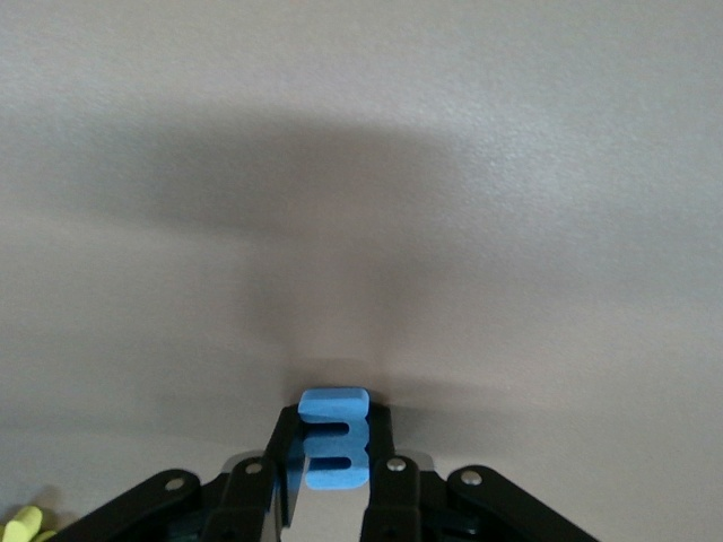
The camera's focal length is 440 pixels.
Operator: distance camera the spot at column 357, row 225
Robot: ~140 mm.
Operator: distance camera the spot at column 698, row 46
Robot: ~124 mm.
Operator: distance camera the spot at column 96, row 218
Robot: ~142 mm.
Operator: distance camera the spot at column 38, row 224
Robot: ~143 mm.
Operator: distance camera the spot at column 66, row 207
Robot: ~141 mm.
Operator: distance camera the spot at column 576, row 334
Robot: ~146 mm.
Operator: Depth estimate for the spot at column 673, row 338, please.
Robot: ~146 mm.
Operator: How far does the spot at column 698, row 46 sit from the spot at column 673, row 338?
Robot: ~90 mm.
